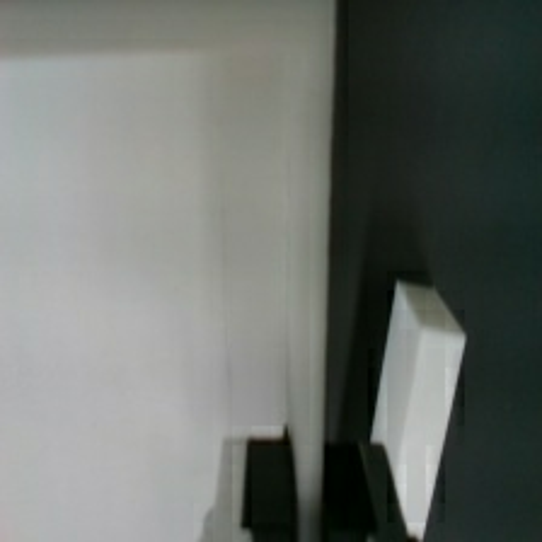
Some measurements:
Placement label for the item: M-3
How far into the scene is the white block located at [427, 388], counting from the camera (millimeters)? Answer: Approximately 174 millimetres
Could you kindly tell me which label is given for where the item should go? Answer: The item should go to the place labelled M-3.
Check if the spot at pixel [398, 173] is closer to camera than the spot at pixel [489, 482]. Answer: Yes
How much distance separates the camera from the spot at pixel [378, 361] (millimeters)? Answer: Approximately 202 millimetres
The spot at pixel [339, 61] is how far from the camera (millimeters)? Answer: Approximately 162 millimetres
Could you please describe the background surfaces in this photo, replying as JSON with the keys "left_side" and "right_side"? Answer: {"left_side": "pale, whitish-grey plain surface", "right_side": "dark, nearly black plain surface"}
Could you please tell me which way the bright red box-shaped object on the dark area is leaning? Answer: The box-shaped object on the dark area is actually white rather than red, and its upper end tapers towards the top of the photo.
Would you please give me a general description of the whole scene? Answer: The view is split between a pale, plain area on the left and a dark area on the right, with a light vertical edge between them. A white, box-shaped object stands out against the dark side. Black parts, probably the gripper's fingers, reach in from the bottom edge.
